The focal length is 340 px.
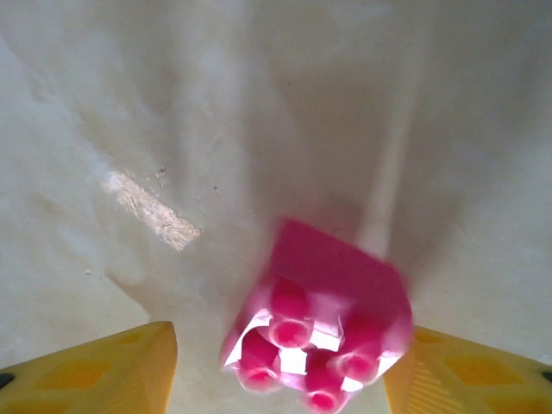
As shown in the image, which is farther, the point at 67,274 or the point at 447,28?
the point at 67,274

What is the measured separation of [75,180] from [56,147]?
0.037ft

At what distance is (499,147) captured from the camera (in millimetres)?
84

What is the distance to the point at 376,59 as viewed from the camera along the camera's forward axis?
0.09 m

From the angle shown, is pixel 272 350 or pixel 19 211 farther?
pixel 19 211

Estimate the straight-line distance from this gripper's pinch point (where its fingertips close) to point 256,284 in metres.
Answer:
0.02

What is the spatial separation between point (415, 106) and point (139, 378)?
90mm

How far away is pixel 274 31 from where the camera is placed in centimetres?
8.7

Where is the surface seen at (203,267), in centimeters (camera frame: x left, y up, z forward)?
(2.1, -1.7, 10.1)

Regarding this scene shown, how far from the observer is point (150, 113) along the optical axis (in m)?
0.10

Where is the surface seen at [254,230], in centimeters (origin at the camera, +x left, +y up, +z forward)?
(0.6, -0.6, 9.7)

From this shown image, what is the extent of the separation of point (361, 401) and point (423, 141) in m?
0.08

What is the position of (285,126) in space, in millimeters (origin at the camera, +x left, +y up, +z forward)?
(-2, 23, 91)

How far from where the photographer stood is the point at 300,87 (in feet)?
0.29

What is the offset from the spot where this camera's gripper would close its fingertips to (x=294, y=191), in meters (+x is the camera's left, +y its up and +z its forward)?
(-0.004, 0.040, 0.000)

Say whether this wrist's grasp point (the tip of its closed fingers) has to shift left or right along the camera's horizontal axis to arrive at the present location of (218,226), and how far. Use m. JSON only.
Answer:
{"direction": "left", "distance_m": 0.017}

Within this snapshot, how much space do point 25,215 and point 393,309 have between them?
11.3cm

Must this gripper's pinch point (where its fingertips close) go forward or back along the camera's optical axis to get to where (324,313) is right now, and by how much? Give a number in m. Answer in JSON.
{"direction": "back", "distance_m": 0.020}

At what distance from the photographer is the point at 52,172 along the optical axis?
0.337 feet

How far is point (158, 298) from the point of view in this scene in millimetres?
104

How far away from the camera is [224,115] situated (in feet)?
0.30

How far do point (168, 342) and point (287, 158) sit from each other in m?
0.06

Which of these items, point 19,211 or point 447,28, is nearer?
point 447,28

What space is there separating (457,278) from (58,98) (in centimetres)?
12.4

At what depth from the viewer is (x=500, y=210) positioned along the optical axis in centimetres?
8.7
